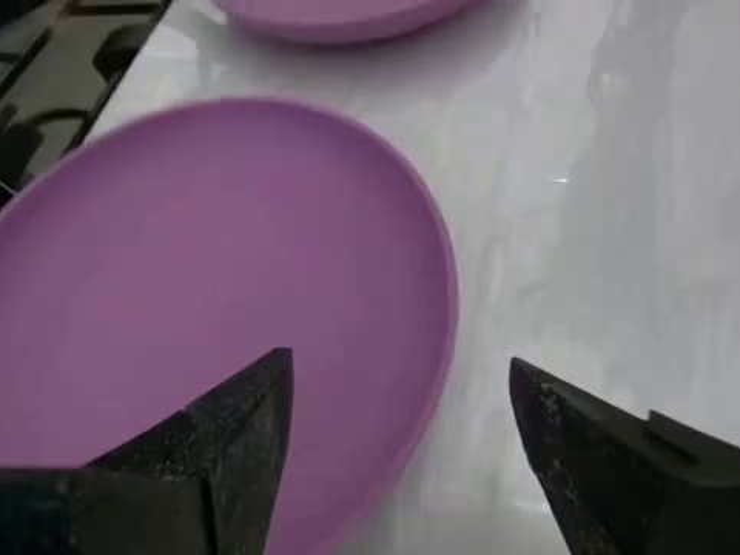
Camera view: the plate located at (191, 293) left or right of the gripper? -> left
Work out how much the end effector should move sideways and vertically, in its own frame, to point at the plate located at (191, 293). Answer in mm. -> left by 76 millimetres / down by 24 millimetres
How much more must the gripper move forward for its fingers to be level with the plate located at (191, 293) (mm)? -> 100 millimetres
